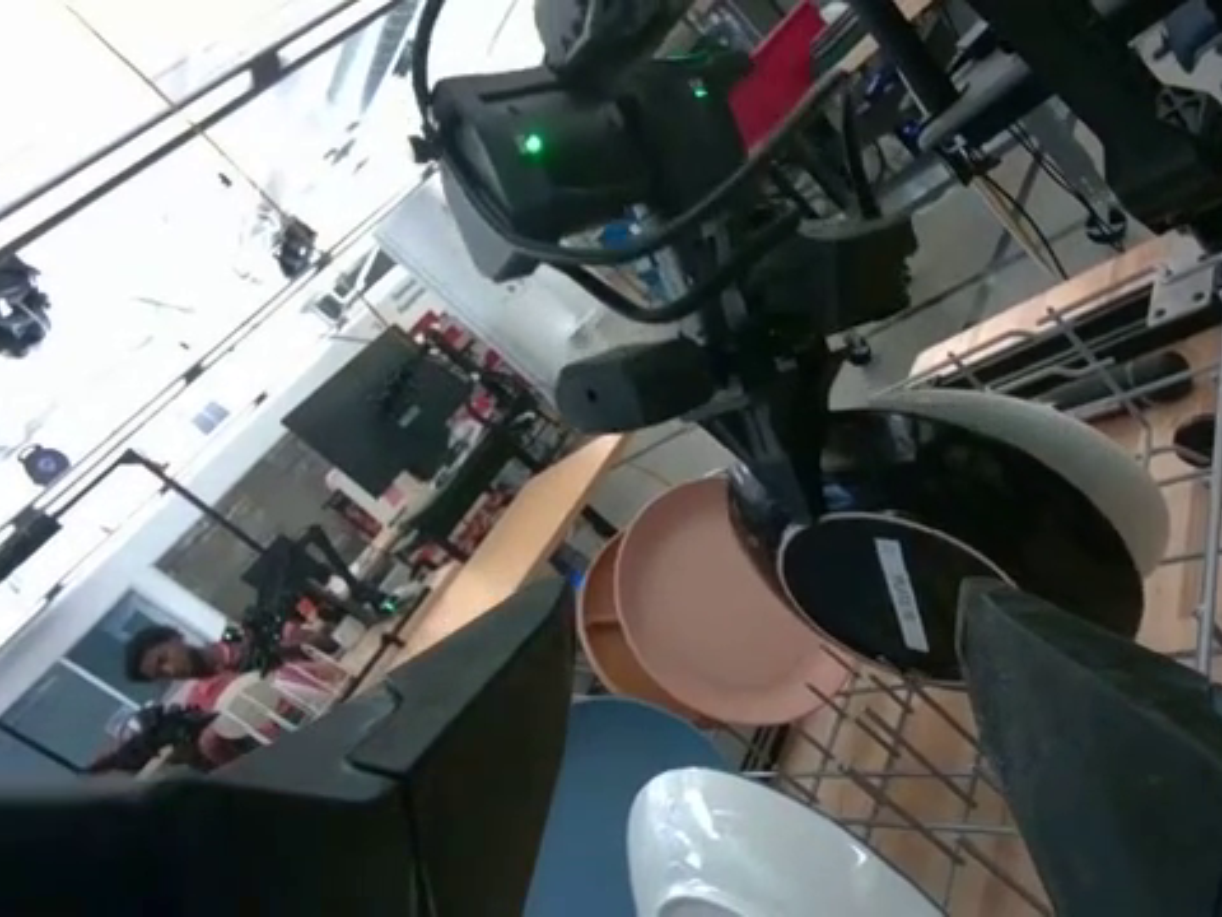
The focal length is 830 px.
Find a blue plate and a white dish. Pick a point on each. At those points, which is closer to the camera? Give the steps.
Blue plate: pixel (632, 742), depth ≈ 53.5 cm
White dish: pixel (1075, 449), depth ≈ 37.3 cm
Comparison: 37.3 < 53.5
Answer: white dish
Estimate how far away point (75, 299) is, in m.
3.920
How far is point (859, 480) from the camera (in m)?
0.383
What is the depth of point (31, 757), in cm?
289.6
